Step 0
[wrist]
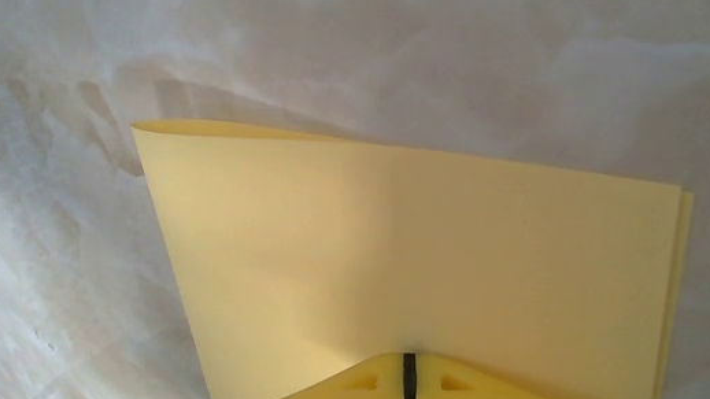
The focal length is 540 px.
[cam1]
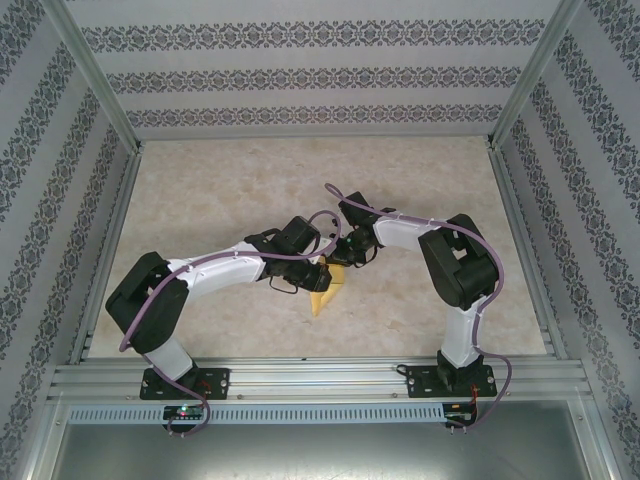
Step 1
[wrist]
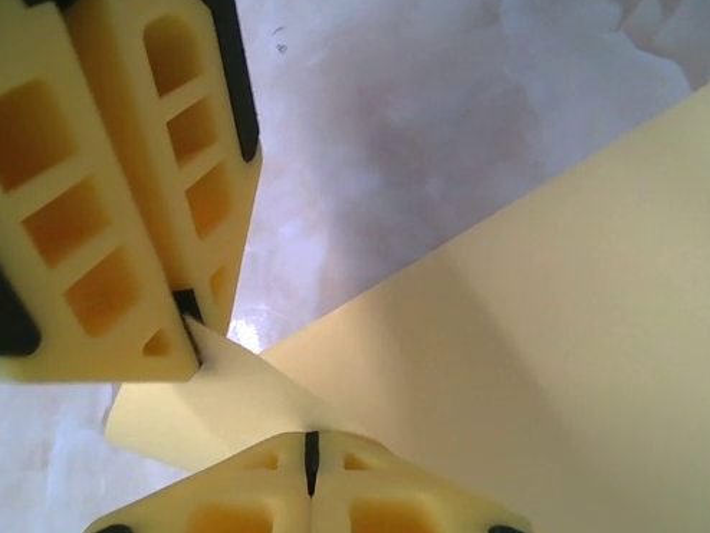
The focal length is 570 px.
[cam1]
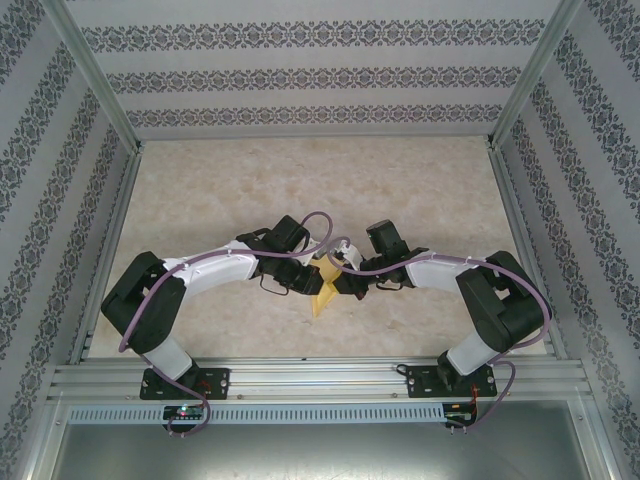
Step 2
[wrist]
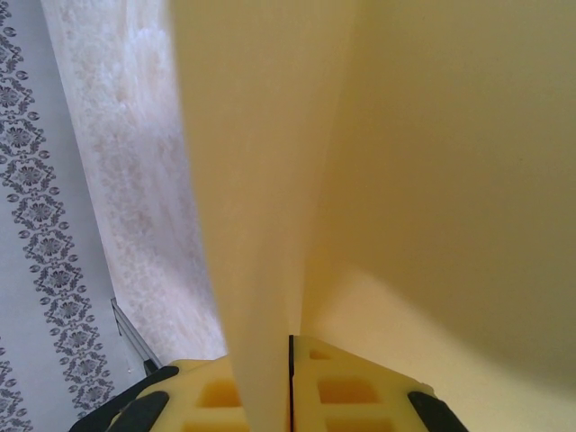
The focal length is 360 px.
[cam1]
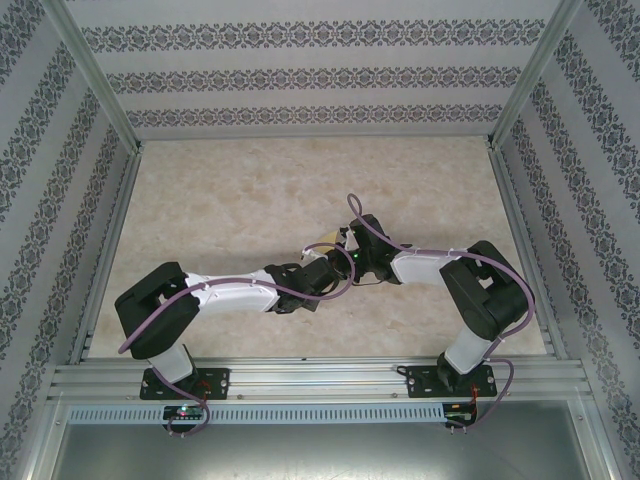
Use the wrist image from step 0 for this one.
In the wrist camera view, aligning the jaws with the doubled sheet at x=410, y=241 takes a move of 0.1 cm to the left and 2.8 cm up.
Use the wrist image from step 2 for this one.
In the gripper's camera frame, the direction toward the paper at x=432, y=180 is up.
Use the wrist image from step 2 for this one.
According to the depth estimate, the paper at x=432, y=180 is 9.5 cm from the camera.
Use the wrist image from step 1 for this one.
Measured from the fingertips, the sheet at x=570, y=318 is 7.3 cm away.
